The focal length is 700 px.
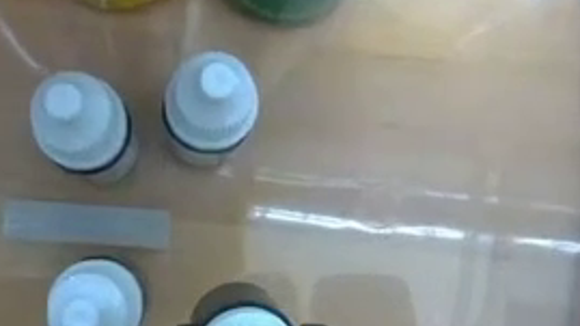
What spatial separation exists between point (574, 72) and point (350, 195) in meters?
0.06

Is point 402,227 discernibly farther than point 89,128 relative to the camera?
Yes

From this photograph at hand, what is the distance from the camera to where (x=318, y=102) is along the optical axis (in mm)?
176

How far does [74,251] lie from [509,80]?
11.5 centimetres

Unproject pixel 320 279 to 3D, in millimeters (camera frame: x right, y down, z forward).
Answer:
(7, 28, 170)

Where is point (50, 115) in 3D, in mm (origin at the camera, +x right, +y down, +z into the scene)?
(-43, -9, 122)

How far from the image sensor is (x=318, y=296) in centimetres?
17.0

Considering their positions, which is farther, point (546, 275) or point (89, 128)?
point (546, 275)

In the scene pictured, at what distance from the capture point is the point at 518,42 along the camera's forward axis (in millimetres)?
186

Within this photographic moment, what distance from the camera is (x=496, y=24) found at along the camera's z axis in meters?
0.18

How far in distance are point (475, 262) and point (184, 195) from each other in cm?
7.3

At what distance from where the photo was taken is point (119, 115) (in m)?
0.13

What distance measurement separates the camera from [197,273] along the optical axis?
16.6 centimetres

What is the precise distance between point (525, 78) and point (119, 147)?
104 millimetres

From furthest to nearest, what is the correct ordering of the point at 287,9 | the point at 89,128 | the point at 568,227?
the point at 568,227 → the point at 287,9 → the point at 89,128

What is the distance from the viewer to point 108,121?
127 mm

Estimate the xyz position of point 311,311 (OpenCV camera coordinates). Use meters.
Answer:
(0.005, 0.036, 0.169)

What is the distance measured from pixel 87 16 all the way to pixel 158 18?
0.67 inches

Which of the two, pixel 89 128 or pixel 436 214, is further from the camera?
pixel 436 214

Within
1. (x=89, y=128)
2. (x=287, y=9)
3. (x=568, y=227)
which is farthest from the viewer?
(x=568, y=227)

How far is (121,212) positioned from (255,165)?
0.112 ft

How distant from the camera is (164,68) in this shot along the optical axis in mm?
171

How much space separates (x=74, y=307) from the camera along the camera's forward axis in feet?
0.38
